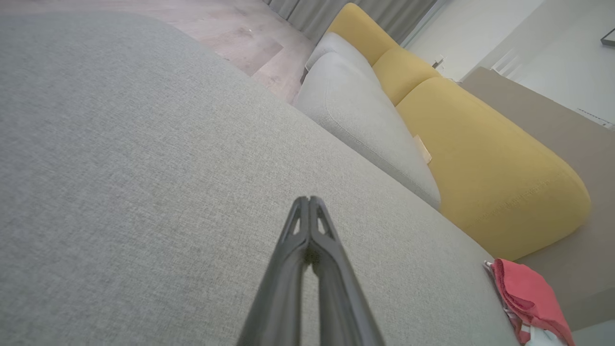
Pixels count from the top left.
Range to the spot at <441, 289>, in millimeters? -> 305
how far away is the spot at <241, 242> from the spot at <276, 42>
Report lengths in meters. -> 2.369
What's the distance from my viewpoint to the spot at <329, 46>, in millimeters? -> 1676
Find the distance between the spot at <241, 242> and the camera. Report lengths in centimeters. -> 18.1
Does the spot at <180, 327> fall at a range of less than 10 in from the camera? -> yes
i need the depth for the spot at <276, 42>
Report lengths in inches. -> 83.5
